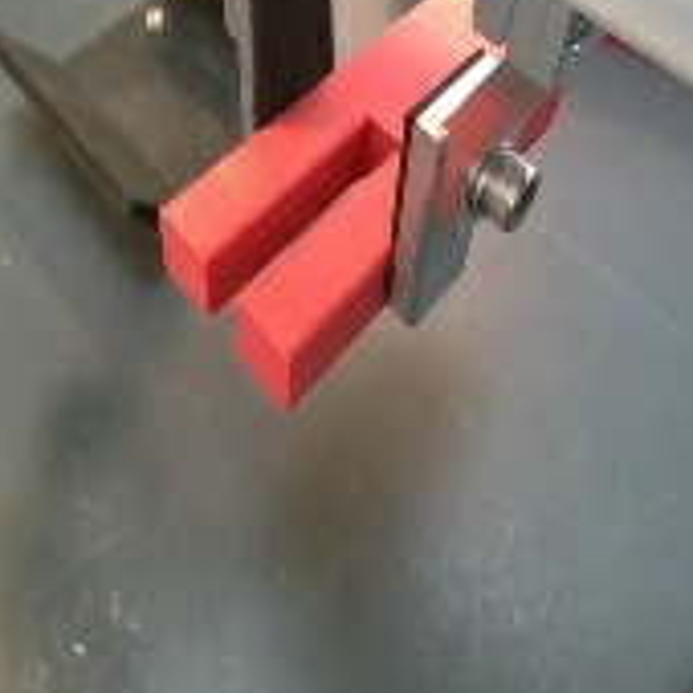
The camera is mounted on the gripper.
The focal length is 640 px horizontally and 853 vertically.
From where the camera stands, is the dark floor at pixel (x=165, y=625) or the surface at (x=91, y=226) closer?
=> the dark floor at pixel (x=165, y=625)
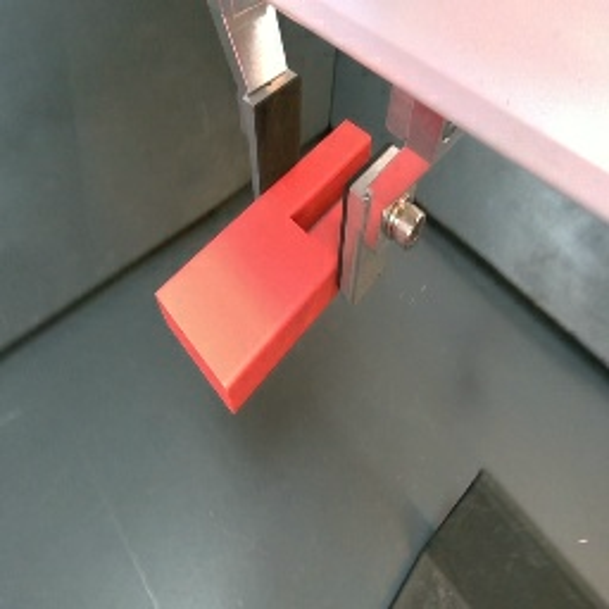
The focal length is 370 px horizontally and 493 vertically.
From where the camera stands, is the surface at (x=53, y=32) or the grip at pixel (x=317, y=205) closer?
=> the grip at pixel (x=317, y=205)
